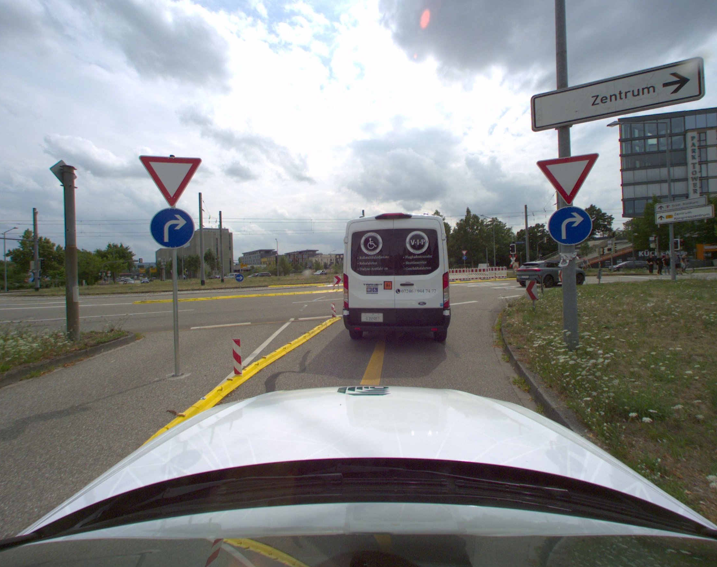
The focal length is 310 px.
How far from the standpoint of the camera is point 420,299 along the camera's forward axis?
5.45m

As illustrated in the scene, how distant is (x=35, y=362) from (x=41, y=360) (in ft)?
0.68

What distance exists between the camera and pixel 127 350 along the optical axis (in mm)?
6333

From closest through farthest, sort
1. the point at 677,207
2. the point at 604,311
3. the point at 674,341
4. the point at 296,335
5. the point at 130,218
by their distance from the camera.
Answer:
1. the point at 130,218
2. the point at 674,341
3. the point at 296,335
4. the point at 604,311
5. the point at 677,207

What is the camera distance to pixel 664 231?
4641 centimetres

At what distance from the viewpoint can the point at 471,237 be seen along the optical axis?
186ft

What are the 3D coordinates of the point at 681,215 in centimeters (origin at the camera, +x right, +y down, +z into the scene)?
(1870, -392, 1792)

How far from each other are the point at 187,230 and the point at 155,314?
851 centimetres

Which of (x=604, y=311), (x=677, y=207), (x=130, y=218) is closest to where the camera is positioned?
(x=130, y=218)

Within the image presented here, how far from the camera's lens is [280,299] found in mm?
14842

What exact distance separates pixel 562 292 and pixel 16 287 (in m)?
89.7

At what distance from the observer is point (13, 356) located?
16.9ft

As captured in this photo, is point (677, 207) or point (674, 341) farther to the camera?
point (677, 207)

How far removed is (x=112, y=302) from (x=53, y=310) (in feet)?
9.16

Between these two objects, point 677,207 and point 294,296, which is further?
point 677,207

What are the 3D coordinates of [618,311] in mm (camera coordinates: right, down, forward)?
(6767, 704, 8179)

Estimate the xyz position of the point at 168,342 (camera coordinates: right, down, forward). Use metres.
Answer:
(-4.11, 1.25, 6.87)

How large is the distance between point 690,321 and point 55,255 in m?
79.4

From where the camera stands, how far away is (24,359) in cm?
509

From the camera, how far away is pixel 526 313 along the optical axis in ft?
26.3

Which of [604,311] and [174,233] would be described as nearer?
[174,233]

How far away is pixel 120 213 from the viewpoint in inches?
170

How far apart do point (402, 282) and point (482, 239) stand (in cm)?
5973
